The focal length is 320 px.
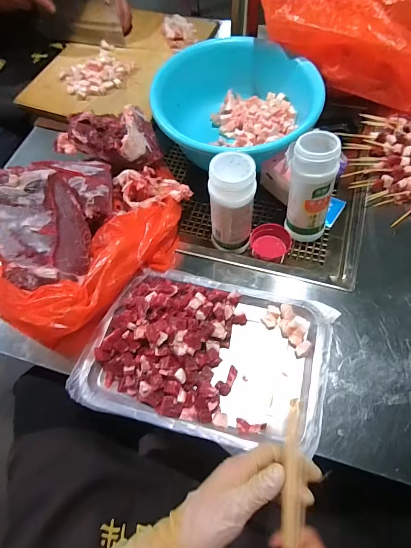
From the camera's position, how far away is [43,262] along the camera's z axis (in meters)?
0.432

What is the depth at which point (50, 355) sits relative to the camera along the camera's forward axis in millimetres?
460

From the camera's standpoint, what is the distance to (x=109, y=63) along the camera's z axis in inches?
27.45

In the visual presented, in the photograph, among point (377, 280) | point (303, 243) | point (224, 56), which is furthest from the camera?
point (224, 56)

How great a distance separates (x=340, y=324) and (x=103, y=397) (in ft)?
1.102

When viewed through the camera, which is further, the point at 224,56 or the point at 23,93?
the point at 23,93

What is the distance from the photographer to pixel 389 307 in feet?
1.503

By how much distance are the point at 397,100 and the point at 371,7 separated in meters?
0.156

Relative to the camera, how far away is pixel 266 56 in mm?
633

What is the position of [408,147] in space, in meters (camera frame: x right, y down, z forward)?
(0.343, -0.213, 0.540)

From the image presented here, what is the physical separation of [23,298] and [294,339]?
1.207ft

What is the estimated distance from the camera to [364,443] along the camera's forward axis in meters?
0.380

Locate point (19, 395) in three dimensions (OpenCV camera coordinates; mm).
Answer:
(-292, 193, 513)

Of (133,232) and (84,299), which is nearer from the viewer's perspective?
(84,299)

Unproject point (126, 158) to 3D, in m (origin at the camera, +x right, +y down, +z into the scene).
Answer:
(-0.126, -0.183, 0.531)

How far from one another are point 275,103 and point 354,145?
17.0cm

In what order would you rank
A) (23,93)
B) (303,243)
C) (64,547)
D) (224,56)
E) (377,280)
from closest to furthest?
(64,547) < (377,280) < (303,243) < (224,56) < (23,93)

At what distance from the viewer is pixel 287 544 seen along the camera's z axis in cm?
26.7

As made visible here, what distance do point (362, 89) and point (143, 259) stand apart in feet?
1.686

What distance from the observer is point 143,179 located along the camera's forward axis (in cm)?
50.6

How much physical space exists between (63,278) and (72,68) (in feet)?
1.740

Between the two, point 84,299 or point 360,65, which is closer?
point 84,299

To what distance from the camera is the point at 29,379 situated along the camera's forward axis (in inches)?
20.54
